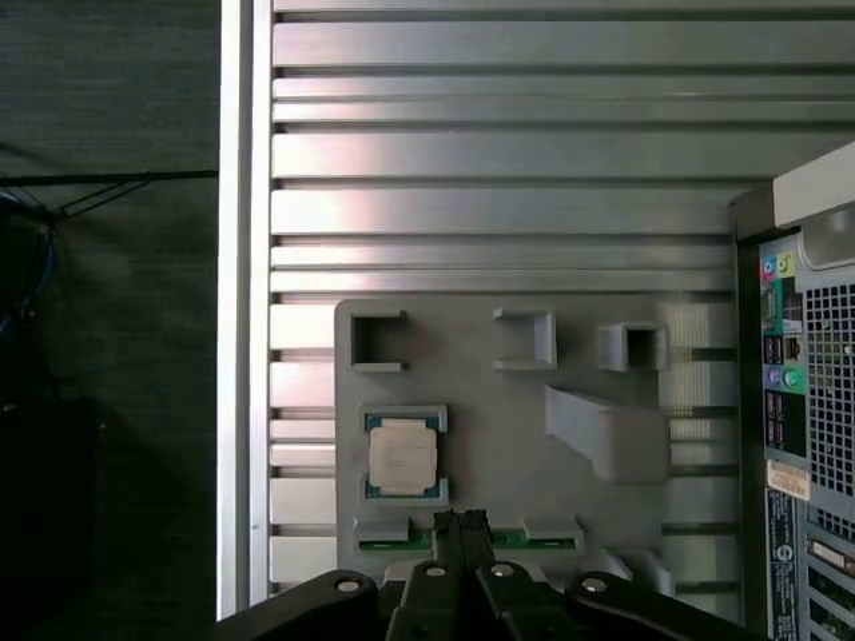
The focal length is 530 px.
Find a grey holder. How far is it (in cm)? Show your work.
Location: (624, 444)
Edge pixels: (597, 474), (613, 406)
Size in pixels = √((613 − 597)² + (474 − 406)²) = 70 px
Physical size ≈ 2.9 cm
Depth = focal length × physical size / size in pixels = 530 × 2.9 / 70 = 22.0 cm
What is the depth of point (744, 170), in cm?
36.5
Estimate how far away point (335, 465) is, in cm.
35.7
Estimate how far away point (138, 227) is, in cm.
123.0
